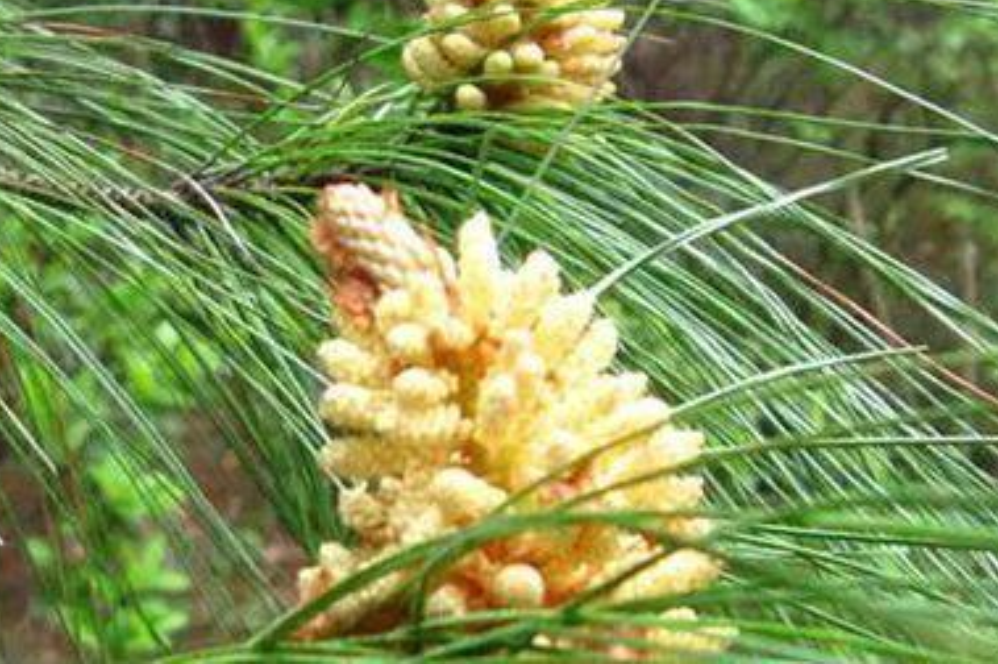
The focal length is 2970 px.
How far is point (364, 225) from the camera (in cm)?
41.1
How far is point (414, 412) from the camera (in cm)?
39.9
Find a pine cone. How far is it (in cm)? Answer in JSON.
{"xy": [485, 428], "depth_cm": 40.0}
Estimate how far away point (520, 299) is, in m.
0.413
